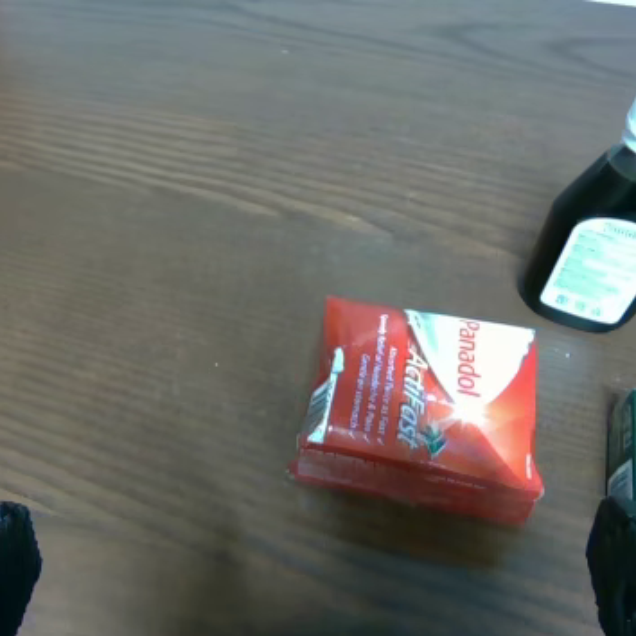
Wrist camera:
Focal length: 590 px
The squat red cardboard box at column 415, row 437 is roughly 0.079 m across.
